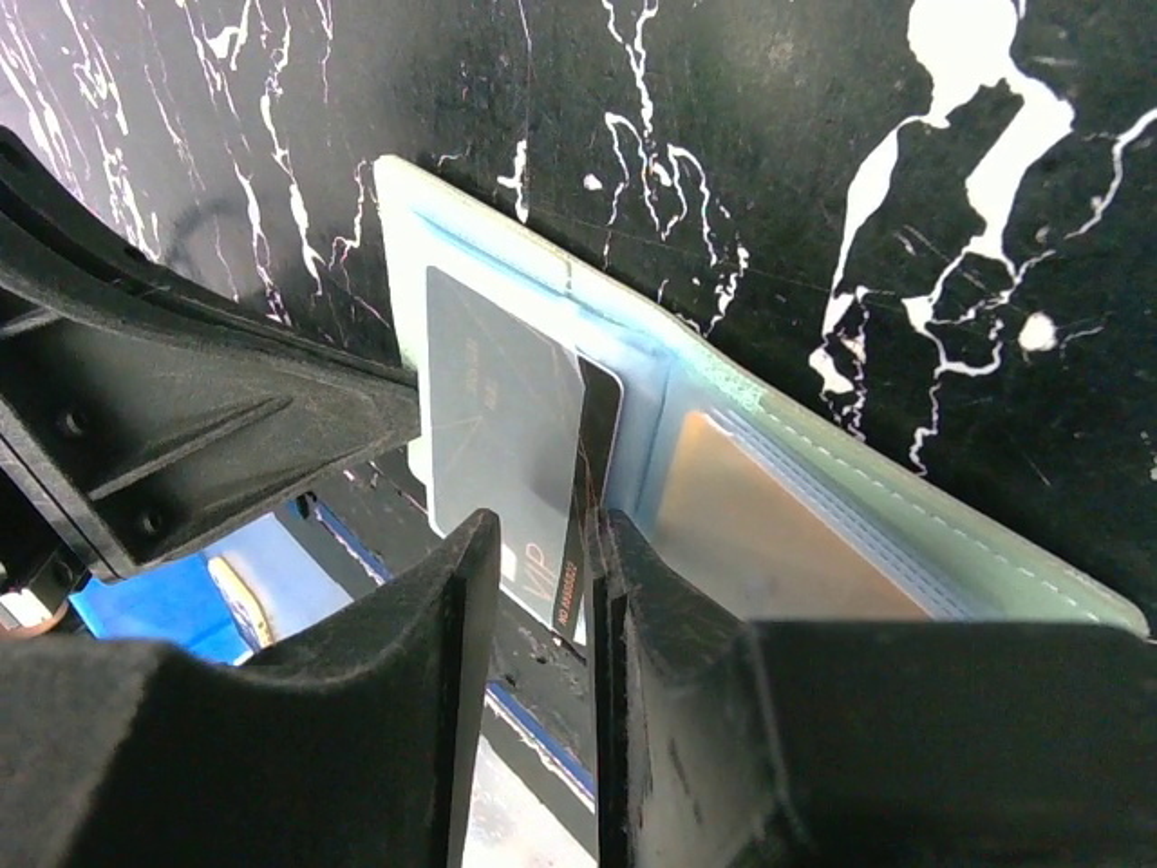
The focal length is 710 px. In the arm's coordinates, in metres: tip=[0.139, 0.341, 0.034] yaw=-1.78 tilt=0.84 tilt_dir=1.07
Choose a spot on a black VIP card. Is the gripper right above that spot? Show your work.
Black VIP card: pixel (525, 415)
Spot straight below the gripper: (568, 503)
Offset right in the image ≈ -0.013 m
Offset up in the image ≈ 0.017 m
Image right, in the arm's axes = (cos(yaw), sin(yaw)) = (cos(-1.78), sin(-1.78)) = (-0.208, -0.978)
Image up, in the arm's axes = (-sin(yaw), cos(yaw)) = (0.978, -0.208)
Move = offset right × image right + offset up × image up = -0.013 × (-0.208, -0.978) + 0.017 × (0.978, -0.208) = (0.019, 0.009) m
Target = tip + move = (0.139, 0.341) + (0.019, 0.009) = (0.158, 0.350) m
Length of the move = √(0.019² + 0.009²) = 0.021 m
Lined up (within 0.02 m)? 0.021 ≥ 0.02, so no
